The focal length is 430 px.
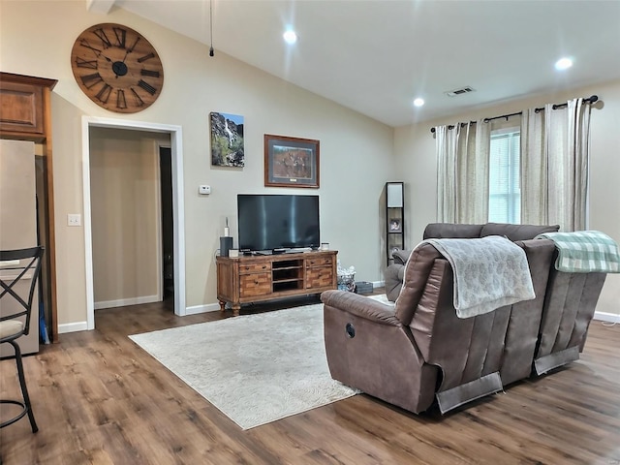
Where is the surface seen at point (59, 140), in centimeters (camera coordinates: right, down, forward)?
(-245, -90, 426)

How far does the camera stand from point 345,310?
2.67 metres

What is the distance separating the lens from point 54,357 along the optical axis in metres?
3.56

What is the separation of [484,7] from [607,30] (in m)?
1.10

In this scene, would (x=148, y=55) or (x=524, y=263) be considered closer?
(x=524, y=263)

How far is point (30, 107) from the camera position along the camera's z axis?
12.4ft

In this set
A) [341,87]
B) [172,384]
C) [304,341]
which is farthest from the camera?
[341,87]

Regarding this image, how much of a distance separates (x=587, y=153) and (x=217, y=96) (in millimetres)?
4162

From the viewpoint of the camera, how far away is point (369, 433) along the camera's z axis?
2.25 meters

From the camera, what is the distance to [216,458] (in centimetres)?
204

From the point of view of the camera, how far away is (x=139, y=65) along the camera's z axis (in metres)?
4.68

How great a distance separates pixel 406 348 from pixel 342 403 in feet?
1.97

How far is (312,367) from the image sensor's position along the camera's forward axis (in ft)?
10.5

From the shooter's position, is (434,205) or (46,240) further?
(434,205)

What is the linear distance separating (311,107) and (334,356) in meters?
4.05

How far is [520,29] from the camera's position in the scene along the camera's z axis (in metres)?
3.83

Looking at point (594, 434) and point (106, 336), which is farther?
point (106, 336)

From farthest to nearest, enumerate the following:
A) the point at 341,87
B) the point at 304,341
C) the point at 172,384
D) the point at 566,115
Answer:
the point at 341,87
the point at 566,115
the point at 304,341
the point at 172,384

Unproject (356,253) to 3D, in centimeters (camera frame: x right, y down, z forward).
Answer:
(69, 31, 650)

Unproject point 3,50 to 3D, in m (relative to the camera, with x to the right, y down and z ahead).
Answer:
(-2.80, -1.66, 3.97)

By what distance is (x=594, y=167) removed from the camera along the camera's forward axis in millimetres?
4590

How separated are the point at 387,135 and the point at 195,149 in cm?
317

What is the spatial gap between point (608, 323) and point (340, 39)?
13.3ft
